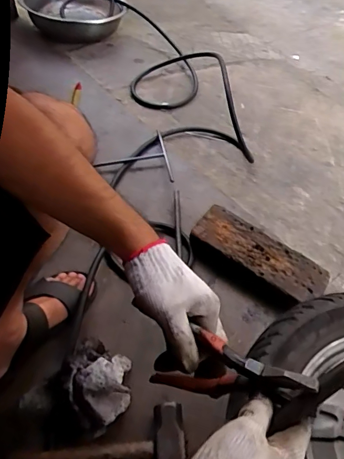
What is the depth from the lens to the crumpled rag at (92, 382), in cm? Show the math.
Opposite edges: (94, 339), (94, 438)
Actual size across the view ≈ 15.8 cm
Size in pixels = 438 − 339 = 99 px
Focal length ≈ 410 px
Depth = focal length × actual size / size in pixels = 410 × 15.8 / 99 = 65.4 cm
